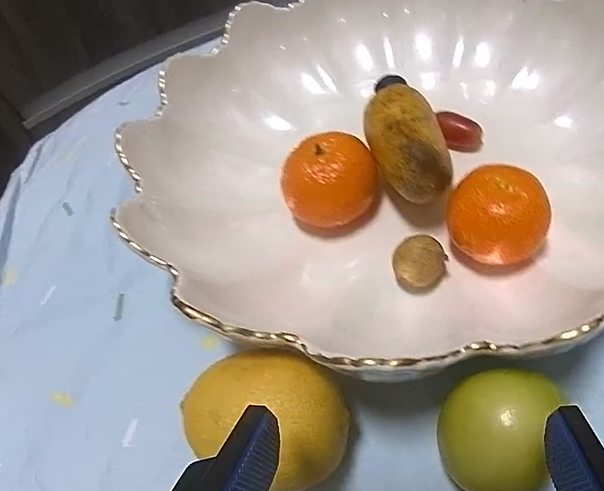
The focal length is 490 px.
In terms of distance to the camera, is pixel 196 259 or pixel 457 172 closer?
pixel 196 259

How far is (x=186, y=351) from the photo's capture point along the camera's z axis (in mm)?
228

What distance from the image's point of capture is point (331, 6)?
30.2 cm

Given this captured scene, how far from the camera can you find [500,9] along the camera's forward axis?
0.273 m

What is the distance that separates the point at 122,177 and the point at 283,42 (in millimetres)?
139

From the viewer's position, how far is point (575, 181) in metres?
0.223

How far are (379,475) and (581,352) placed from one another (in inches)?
3.89

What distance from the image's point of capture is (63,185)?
340mm

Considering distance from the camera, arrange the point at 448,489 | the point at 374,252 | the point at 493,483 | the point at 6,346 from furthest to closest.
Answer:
the point at 6,346
the point at 374,252
the point at 448,489
the point at 493,483

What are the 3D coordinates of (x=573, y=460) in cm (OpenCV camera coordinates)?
(5.4, 4.4, 8.2)

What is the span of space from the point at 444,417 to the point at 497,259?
76 millimetres

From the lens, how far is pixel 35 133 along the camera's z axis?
2.066 ft

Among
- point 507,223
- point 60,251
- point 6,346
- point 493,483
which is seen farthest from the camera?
point 60,251

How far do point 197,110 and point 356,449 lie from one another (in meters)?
0.200

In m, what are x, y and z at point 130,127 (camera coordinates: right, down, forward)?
(-0.090, -0.061, 0.240)

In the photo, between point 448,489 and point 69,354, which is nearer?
point 448,489

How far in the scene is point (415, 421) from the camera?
0.181 m

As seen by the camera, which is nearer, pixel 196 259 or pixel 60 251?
pixel 196 259

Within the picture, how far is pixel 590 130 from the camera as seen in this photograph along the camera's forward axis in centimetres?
23.2

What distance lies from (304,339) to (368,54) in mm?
220

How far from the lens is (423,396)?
187 mm

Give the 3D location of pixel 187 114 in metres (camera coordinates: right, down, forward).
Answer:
(-0.067, -0.074, 0.268)

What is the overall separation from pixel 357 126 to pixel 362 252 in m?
0.097
